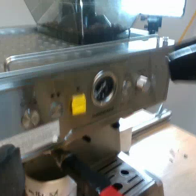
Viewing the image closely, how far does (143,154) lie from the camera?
658 mm

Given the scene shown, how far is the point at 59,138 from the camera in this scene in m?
0.29

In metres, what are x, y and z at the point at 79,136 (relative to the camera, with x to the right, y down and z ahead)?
(-0.024, 0.048, 0.314)

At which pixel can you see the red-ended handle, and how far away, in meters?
[89,177], 0.288 meters

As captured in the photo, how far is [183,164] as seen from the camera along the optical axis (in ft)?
2.06

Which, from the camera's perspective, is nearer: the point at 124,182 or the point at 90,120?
the point at 90,120

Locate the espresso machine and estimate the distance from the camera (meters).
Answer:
[95, 94], 0.310 meters

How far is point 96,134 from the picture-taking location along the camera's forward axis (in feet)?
1.59

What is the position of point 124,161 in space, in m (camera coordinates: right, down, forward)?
(0.058, 0.138, 0.534)

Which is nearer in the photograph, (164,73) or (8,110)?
(8,110)

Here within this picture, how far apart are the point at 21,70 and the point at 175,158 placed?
52.9 cm

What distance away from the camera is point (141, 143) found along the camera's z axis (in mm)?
705

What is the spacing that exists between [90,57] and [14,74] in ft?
0.32

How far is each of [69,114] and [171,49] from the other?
208 millimetres

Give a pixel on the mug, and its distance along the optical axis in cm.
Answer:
(48,179), 35.5 cm

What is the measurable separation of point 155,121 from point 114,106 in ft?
1.55

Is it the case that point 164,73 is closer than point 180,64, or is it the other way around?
point 180,64

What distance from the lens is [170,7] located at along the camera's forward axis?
122.5 cm

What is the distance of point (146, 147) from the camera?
69.1 cm

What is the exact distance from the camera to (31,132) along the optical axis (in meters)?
0.26
